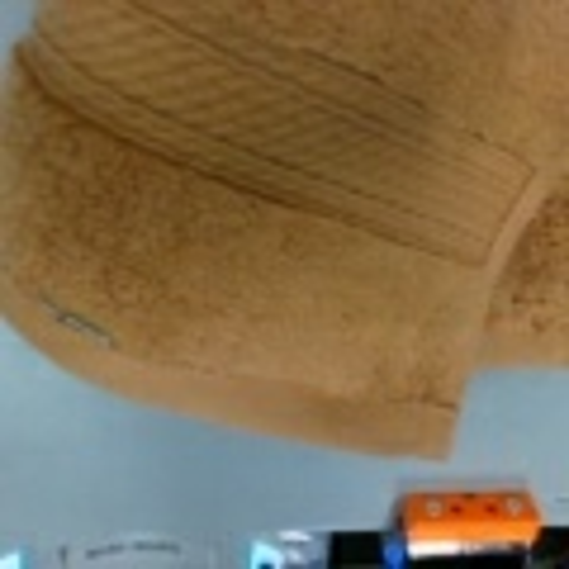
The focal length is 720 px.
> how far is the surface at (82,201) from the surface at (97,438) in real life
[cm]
approx 11.3cm
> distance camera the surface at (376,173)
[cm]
Depth: 20.7cm.
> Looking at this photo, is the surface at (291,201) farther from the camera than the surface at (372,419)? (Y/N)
N
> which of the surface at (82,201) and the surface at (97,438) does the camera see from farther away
Farther: the surface at (97,438)
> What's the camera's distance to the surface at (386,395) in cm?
26.3cm.
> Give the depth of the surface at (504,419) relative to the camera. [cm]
The depth is 30.1cm.
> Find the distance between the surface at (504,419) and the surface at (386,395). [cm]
Just about 6.7cm.
